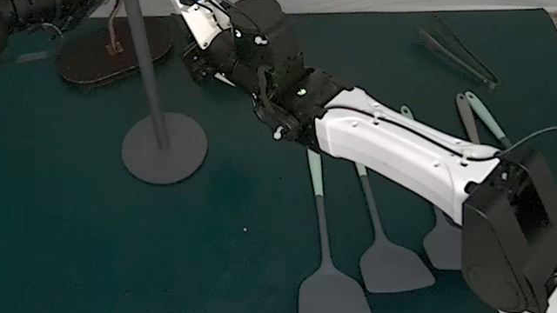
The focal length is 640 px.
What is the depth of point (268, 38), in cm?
65.4
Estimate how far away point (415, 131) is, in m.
0.608
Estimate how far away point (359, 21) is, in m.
1.219
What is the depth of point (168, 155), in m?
1.040
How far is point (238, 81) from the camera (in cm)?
73.6
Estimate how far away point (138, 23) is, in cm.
81.5
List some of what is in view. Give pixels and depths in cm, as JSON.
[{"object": "mint grey pointed spatula", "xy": [473, 101], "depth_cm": 111.2}, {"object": "metal kitchen tongs", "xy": [492, 79], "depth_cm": 114.3}]
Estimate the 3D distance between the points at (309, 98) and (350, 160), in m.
0.079
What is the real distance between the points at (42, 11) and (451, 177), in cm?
42.0
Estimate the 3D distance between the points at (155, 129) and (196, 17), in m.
0.310
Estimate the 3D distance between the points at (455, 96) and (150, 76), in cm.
54.7
